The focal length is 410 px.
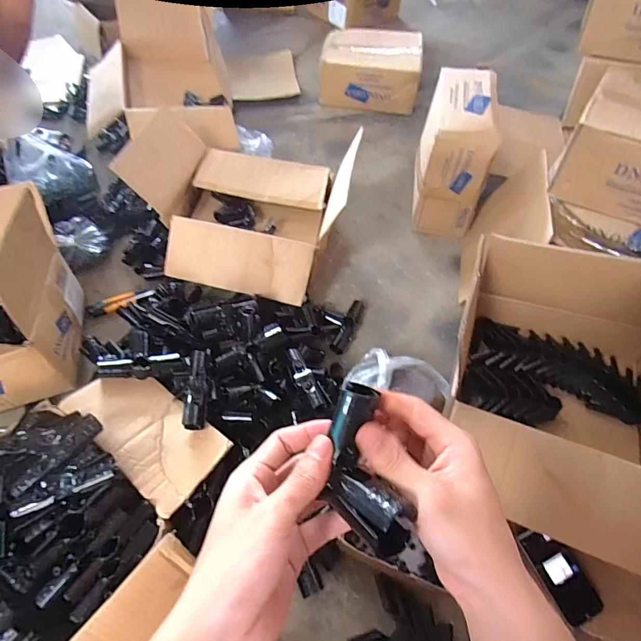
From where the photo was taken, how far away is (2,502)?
55.0 centimetres

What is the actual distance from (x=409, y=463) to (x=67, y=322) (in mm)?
753

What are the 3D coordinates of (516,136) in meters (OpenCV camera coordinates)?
(0.512, -0.482, 1.074)

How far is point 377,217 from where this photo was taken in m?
1.133

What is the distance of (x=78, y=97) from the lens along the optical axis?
1324 millimetres

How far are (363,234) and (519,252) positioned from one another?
1.334 feet

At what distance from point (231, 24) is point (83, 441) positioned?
1865 mm

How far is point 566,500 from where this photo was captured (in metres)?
0.569

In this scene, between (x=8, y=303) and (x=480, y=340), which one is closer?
(x=8, y=303)

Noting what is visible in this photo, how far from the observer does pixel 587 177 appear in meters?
0.729

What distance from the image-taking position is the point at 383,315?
0.954 m

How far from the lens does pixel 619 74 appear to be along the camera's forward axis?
820 millimetres

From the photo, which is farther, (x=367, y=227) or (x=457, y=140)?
(x=367, y=227)

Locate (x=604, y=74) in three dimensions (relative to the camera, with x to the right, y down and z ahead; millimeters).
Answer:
(580, -503, 838)

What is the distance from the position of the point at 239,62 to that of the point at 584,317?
136.7 centimetres

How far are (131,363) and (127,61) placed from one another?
102.2 centimetres

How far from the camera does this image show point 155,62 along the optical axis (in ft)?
4.091

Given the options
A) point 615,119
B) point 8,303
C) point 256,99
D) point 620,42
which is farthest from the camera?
point 256,99

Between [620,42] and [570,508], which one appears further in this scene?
[620,42]

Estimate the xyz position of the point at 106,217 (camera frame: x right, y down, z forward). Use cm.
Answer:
(-53.9, -25.8, 103.1)

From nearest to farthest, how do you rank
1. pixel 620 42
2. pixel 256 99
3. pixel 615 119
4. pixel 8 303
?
pixel 8 303 → pixel 615 119 → pixel 620 42 → pixel 256 99

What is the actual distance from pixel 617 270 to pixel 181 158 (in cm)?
91.2

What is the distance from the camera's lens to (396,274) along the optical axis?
3.375 feet
